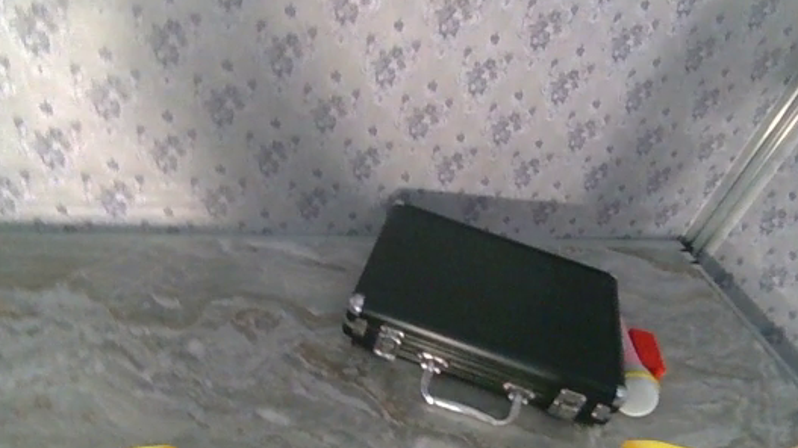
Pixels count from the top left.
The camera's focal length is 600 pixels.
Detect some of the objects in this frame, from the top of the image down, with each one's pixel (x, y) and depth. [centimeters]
black briefcase: [527, 324], 63.9 cm
red object: [645, 344], 70.7 cm

